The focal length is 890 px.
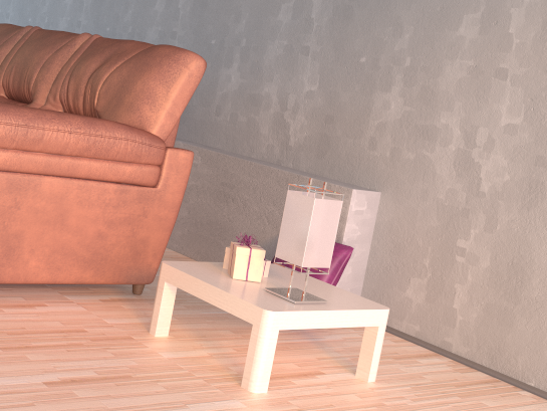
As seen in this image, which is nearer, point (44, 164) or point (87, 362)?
point (87, 362)

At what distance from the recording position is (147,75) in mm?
3277

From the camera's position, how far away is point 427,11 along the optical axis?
3601 mm

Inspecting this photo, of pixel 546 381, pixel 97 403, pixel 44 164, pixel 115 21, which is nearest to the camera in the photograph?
pixel 97 403

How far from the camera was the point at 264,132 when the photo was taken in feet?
14.0

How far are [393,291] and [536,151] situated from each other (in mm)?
823

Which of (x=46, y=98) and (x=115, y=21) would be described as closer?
(x=46, y=98)

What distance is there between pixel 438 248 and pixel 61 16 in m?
3.36

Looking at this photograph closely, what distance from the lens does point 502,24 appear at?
11.0 feet

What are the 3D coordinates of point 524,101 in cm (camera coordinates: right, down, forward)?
(91, -38, 327)

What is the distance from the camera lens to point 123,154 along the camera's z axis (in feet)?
10.2

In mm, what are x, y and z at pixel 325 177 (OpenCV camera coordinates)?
(229, -126, 3956)

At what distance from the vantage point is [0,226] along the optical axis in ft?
9.50

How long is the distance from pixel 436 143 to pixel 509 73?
401 millimetres

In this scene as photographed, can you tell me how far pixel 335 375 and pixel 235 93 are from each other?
75.5 inches

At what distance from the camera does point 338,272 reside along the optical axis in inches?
140

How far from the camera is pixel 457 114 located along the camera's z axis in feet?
11.4

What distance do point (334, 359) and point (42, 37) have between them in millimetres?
2013

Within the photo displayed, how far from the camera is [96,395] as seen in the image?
230 cm

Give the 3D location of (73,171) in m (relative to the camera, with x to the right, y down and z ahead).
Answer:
(-0.68, -0.12, 2.99)

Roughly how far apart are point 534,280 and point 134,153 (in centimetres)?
147

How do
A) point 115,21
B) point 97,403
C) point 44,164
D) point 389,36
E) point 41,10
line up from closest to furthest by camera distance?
point 97,403 → point 44,164 → point 389,36 → point 115,21 → point 41,10

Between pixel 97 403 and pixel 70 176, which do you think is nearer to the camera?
pixel 97 403
